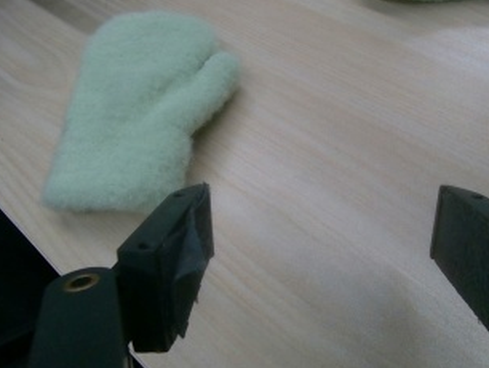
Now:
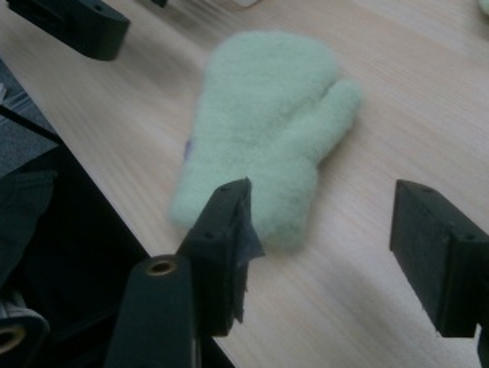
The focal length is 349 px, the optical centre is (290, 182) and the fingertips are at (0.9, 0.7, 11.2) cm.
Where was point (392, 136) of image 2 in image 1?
[273, 102]
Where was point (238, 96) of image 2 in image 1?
[113, 76]
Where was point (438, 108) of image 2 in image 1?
[319, 72]
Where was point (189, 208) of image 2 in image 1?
[59, 189]
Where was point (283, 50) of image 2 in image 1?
[158, 28]
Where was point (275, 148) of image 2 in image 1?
[146, 120]
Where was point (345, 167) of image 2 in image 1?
[227, 135]
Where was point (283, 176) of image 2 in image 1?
[153, 146]
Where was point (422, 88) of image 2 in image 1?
[304, 56]
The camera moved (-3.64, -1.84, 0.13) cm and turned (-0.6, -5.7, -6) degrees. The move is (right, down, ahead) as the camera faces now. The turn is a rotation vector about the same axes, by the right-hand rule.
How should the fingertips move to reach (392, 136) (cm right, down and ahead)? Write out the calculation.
Match in image 1: (273, 102)
Lens distortion: small
With the camera's turn undone = (273, 102) rotated by (0.6, 5.7, 6) degrees = (316, 99)
Parallax in x = 316 - 392 = -76 px
Pixels from centre = 316 - 290 = 26 px
Depth = (focal length · move right - pixels from centre · move ahead) / parallax = (349 · (-3.64) - 26 · 0.13) / (-76) = (-1270.36 - 3.38) / (-76) = -1273.74 / (-76) = 16.8 cm
Right of the camera = (x - centre x) · depth / focal length = (392 - 290) · 16.8 / 349 = 4.9 cm
Down from the camera = (y - centre y) · depth / focal length = (136 - 182) · 16.8 / 349 = -2.2 cm
Offset = (right, down, depth) - fingertips = (4.9, -2.2, 16.8) - (0.9, 0.7, 11.2) = (4.0, -2.9, 5.6) cm
Between the fingers? no
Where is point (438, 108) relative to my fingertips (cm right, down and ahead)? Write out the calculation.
Match in image 1: (319, 72)
Lens distortion: small
With the camera's turn undone = (319, 72) rotated by (0.6, 5.7, 6) degrees = (366, 72)
Parallax in x = 366 - 438 = -72 px
Pixels from centre = 366 - 290 = 76 px
Depth = (focal length · move right - pixels from centre · move ahead) / parallax = (349 · (-3.64) - 76 · 0.13) / (-72) = (-1270.36 - 9.88) / (-72) = -1280.24 / (-72) = 17.8 cm
Right of the camera = (x - centre x) · depth / focal length = (438 - 290) · 17.8 / 349 = 7.5 cm
Down from the camera = (y - centre y) · depth / focal length = (108 - 182) · 17.8 / 349 = -3.8 cm
Offset = (right, down, depth) - fingertips = (7.5, -3.8, 17.8) - (0.9, 0.7, 11.2) = (6.6, -4.5, 6.6) cm
Between the fingers? no
